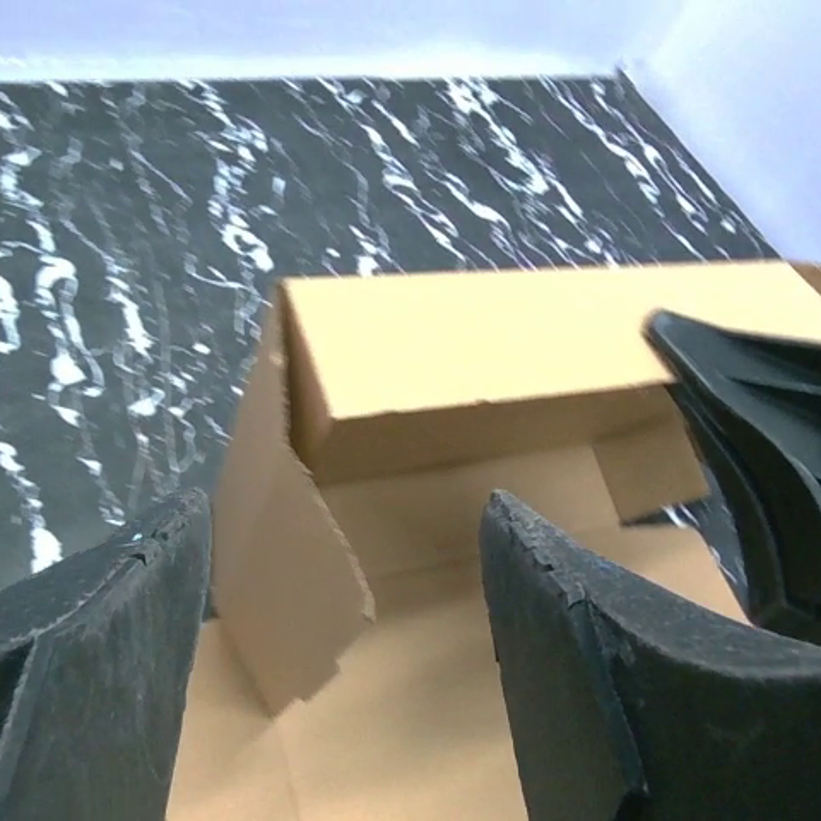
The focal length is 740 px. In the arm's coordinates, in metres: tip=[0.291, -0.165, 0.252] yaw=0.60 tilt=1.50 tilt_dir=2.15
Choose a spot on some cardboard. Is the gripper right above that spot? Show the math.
Cardboard: at (445, 385)
Where the gripper would land: (182, 744)
Offset right in the image ≈ 0.051 m
Offset up in the image ≈ 0.080 m
Image right, in the arm's axes = (cos(yaw), sin(yaw)) = (cos(0.60), sin(0.60)) = (0.825, 0.565)
Image up, in the arm's axes = (-sin(yaw), cos(yaw)) = (-0.565, 0.825)
Move = offset right × image right + offset up × image up = 0.051 × (0.825, 0.565) + 0.080 × (-0.565, 0.825) = (-0.003, 0.095) m
Target = tip + move = (0.291, -0.165) + (-0.003, 0.095) = (0.288, -0.070) m
Length of the move = √((-0.003)² + 0.095²) = 0.095 m
Lined up (within 0.02 m)? 0.095 ≥ 0.02, so no
